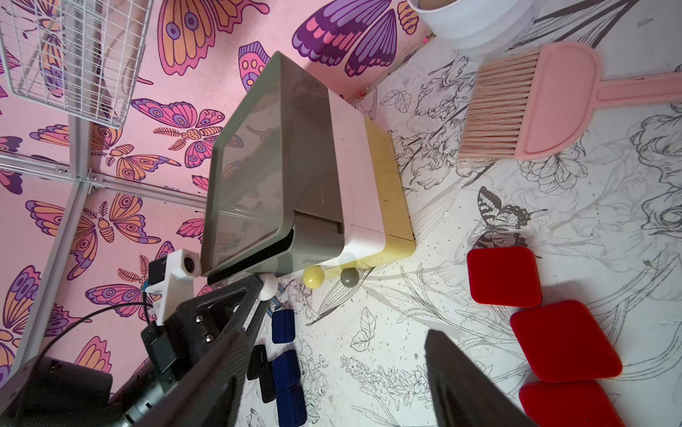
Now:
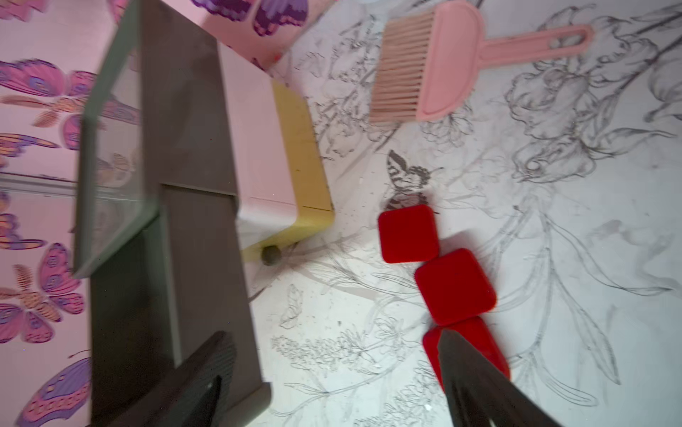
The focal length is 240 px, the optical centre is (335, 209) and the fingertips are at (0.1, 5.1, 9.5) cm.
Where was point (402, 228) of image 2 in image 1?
[496, 268]
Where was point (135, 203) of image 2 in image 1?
[270, 224]
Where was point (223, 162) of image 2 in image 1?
[333, 192]
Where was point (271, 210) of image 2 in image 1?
[366, 237]
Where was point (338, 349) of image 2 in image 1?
[413, 383]
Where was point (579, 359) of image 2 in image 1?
out of view
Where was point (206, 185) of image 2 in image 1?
[323, 213]
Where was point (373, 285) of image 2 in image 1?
[457, 323]
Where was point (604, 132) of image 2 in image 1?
out of view
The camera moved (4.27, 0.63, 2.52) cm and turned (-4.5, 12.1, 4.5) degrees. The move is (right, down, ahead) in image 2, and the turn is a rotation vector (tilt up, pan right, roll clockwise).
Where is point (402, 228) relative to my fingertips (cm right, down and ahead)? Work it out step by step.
Same point in image 1: (496, 268)
Lens distortion: small
Corrected for the turn = (496, 268) rotated by (4.5, -12.1, -4.5) degrees = (432, 234)
Parallax in x = 432 - 402 = 30 px
Pixels from centre = 432 - 335 = 97 px
Depth = (focal length * move right - pixels from centre * move ahead) / parallax = (240 * 4.27 - 97 * 2.52) / 30 = (1024.8 - 244.44) / 30 = 780.36 / 30 = 26.0 cm
Right of the camera: about 7.3 cm
Down from the camera: about 1.9 cm
Offset = (right, down, depth) - fingertips = (7.3, 1.9, 26.0) - (0.1, 5.1, 9.5) = (7.2, -3.2, 16.5) cm
Between the fingers? no
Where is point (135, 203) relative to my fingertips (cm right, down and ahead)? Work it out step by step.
Same point in image 1: (270, 224)
Lens distortion: small
Corrected for the turn = (270, 224) rotated by (4.5, -12.1, -4.5) degrees = (212, 213)
Parallax in x = 212 - 135 = 77 px
Pixels from centre = 212 - 335 = -123 px
Depth = (focal length * move right - pixels from centre * move ahead) / parallax = (240 * 4.27 - (-123) * 2.52) / 77 = (1024.8 - (-309.96)) / 77 = 1334.76 / 77 = 17.3 cm
Right of the camera = (x - centre x) * depth / focal length = (135 - 335) * 17.3 / 240 = -14.4 cm
Down from the camera = (y - centre y) * depth / focal length = (203 - 209) * 17.3 / 240 = -0.4 cm
Offset = (right, down, depth) - fingertips = (-14.4, -0.4, 17.3) - (0.1, 5.1, 9.5) = (-14.5, -5.5, 7.8) cm
Between the fingers? no
